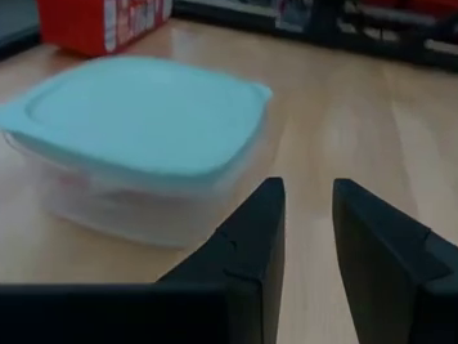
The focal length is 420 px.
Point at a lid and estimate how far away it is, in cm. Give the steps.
Pixel: (153, 116)
Endpoints: (18, 96), (254, 134)
Size in the image = sqrt((254 - 18)^2 + (134 - 96)^2) = 239 px
Real size: about 15.8 cm
Distance from the camera = focal length * real size / size in the image = 420 * 15.8 / 239 = 27.8 cm
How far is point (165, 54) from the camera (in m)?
0.581
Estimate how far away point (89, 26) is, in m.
0.501
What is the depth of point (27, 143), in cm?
24.6
